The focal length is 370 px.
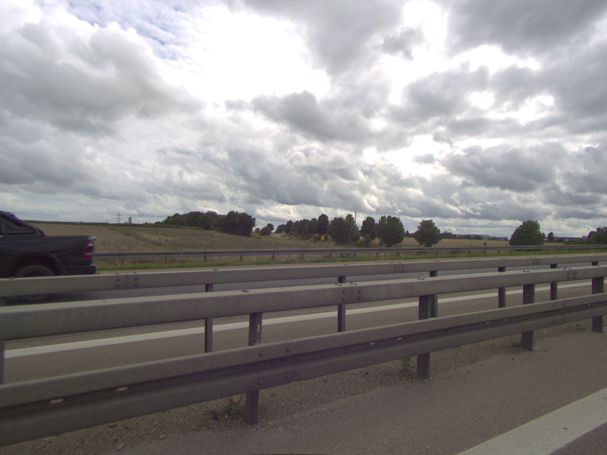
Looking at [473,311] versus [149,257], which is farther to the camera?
[149,257]

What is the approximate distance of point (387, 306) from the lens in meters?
7.33

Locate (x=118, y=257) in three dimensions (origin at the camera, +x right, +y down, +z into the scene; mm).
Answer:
(-4401, 692, 8751)

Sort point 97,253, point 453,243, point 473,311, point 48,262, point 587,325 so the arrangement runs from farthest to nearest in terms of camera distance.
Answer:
point 453,243 → point 97,253 → point 48,262 → point 473,311 → point 587,325

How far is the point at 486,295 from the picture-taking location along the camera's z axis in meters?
8.81

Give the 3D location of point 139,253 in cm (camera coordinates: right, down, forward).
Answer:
(-415, 62, 935)

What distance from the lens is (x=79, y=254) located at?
8275mm

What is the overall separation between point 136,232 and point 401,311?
6.49m

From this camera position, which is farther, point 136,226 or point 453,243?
point 453,243

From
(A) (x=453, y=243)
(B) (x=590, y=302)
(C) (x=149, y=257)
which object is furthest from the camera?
(A) (x=453, y=243)

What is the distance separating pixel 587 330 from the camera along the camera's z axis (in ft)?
19.4

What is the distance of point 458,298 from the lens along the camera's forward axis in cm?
834

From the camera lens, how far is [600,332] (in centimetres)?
580

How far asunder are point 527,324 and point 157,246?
26.5ft

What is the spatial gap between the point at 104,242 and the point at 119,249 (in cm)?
37

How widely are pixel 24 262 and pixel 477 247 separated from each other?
104 feet

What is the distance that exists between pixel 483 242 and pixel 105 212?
1184 inches

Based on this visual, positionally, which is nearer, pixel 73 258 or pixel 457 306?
pixel 457 306

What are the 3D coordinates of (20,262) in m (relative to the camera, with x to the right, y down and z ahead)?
(-6.01, 0.72, 7.74)

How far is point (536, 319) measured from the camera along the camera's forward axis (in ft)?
14.8

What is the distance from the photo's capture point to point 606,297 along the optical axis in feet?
19.0

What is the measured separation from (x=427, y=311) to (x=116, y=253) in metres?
7.04

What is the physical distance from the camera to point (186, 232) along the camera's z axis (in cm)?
970
